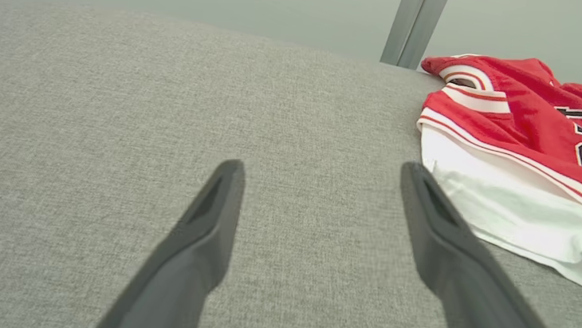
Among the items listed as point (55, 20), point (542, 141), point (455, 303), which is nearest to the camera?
point (455, 303)

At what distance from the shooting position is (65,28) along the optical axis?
1.100 ft

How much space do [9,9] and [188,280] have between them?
40.0 centimetres

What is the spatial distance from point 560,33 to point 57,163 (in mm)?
792

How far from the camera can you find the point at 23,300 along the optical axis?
6.31 inches

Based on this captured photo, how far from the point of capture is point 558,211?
0.777 feet

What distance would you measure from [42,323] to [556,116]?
363 millimetres

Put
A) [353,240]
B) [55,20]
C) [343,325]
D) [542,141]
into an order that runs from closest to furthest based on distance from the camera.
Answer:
1. [343,325]
2. [353,240]
3. [542,141]
4. [55,20]

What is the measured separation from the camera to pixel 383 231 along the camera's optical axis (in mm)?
218

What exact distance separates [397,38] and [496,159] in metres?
0.482

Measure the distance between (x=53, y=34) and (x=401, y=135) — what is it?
11.62 inches

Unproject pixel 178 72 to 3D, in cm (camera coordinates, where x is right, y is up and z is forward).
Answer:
(-8.8, 7.2, 30.4)

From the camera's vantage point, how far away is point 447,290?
0.075m

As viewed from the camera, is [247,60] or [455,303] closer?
[455,303]

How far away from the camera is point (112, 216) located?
0.640 feet

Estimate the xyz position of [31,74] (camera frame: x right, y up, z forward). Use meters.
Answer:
(-0.180, 0.062, 0.272)

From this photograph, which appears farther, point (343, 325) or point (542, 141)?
point (542, 141)

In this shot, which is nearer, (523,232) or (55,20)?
(523,232)

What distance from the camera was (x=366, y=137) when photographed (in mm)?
283

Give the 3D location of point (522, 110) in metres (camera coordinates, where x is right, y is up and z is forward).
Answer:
(0.197, 0.046, 0.317)

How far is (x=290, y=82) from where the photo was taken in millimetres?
325

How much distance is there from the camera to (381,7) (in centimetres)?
66.1

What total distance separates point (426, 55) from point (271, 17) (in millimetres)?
294
